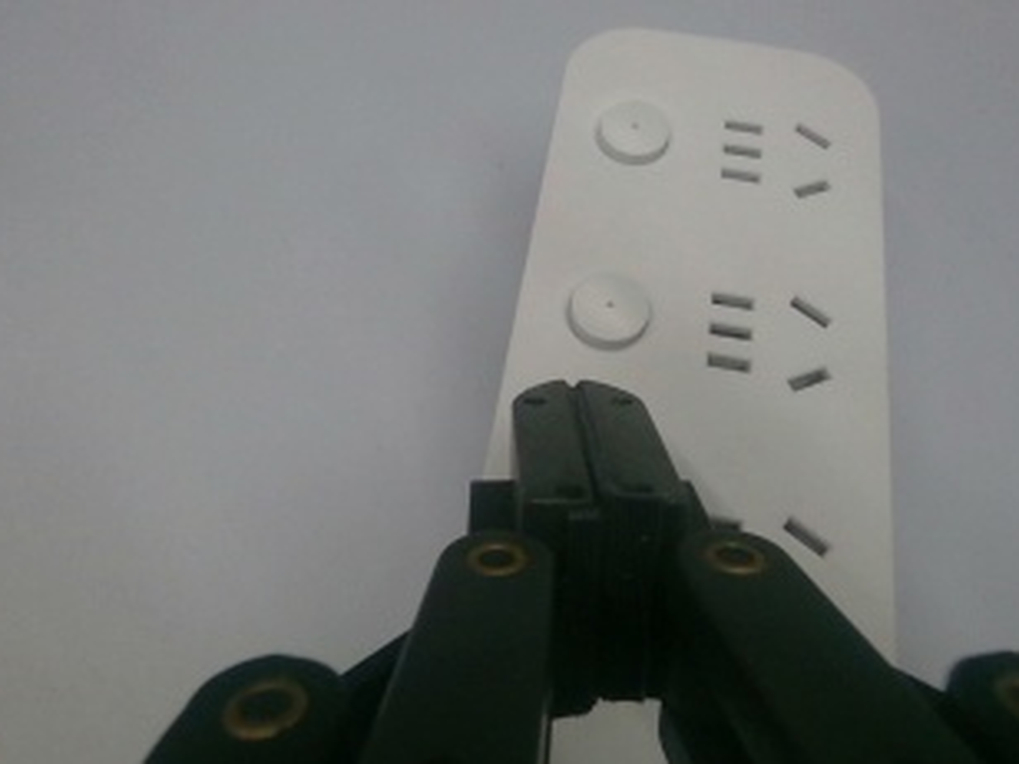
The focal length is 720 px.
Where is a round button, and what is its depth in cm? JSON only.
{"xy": [633, 127], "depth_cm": 14.6}
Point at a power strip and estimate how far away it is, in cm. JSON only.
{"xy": [703, 289], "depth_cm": 13.3}
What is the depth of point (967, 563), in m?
0.145
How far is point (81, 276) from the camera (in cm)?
16.8
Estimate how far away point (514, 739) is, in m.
0.048
